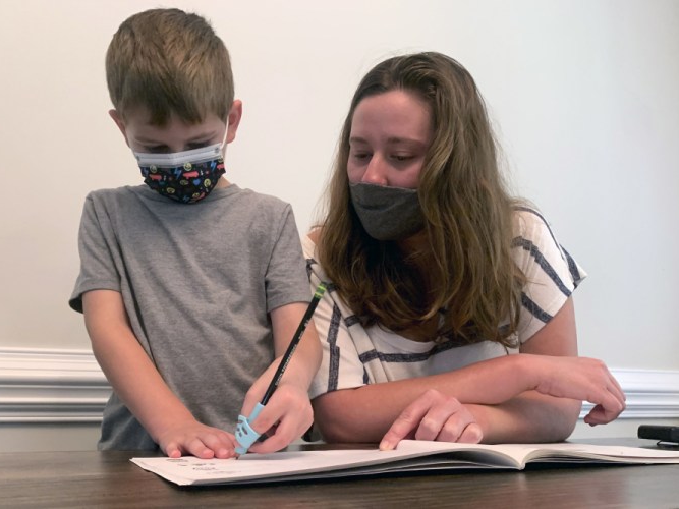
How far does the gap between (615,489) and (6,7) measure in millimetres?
1144

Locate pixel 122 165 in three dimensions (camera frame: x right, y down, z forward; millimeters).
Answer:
(-365, -150, 1282)

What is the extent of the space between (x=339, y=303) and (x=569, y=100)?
1.08m

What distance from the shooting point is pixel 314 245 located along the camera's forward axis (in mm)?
1169

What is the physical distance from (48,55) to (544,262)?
2.83 feet

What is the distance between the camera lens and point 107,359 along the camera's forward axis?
35.2 inches

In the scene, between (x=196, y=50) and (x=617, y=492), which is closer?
(x=617, y=492)

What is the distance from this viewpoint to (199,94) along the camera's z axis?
0.91 metres

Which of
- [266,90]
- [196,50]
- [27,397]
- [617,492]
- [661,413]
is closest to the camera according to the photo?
[617,492]

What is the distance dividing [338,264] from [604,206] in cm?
106

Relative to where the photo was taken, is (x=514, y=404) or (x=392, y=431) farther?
(x=514, y=404)

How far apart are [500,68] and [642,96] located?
1.63ft

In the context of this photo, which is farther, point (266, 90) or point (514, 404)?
point (266, 90)

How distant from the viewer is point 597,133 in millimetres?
1928

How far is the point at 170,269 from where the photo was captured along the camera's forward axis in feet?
3.21

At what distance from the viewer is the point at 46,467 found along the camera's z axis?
652 mm

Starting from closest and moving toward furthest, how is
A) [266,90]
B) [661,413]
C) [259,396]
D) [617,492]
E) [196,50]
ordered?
[617,492] → [259,396] → [196,50] → [266,90] → [661,413]

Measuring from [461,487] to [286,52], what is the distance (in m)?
1.09

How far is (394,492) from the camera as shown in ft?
1.75

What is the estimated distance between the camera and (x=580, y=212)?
6.17 feet

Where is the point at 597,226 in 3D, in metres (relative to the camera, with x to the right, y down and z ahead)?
(0.65, -0.07, 1.91)

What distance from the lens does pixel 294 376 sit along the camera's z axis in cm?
83

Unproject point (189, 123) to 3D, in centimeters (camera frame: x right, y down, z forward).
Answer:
(-18, -16, 91)
